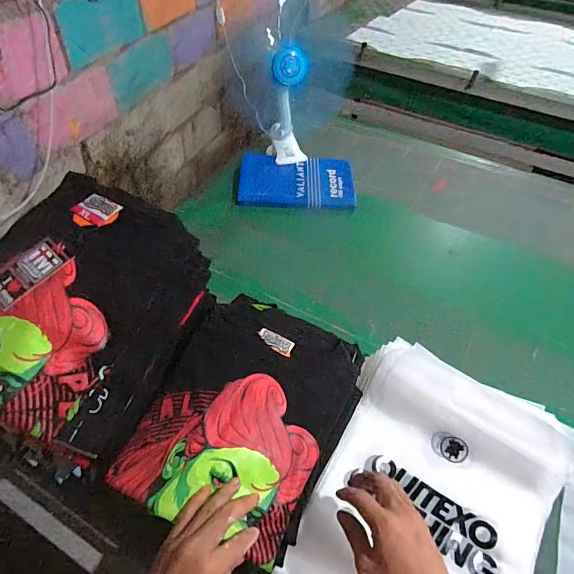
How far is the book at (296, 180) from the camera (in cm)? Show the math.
Opposite edges: (237, 178), (354, 186)
True size ≈ 29.7 cm
Apparent size = sqrt((354 - 237)^2 + (186 - 178)^2) = 117 px
Focal length ≈ 410 px
Distance from the camera = focal length * true size / apparent size = 410 * 29.7 / 117 = 104.1 cm
